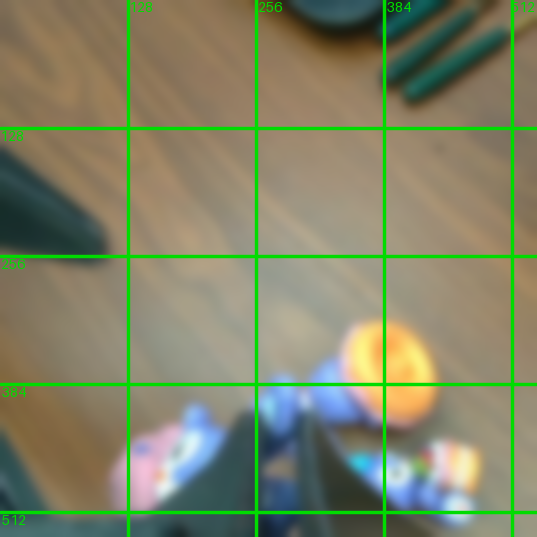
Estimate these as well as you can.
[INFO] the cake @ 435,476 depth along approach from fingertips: 6 centimeters.
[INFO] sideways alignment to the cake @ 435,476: Right: 8 centimeters.
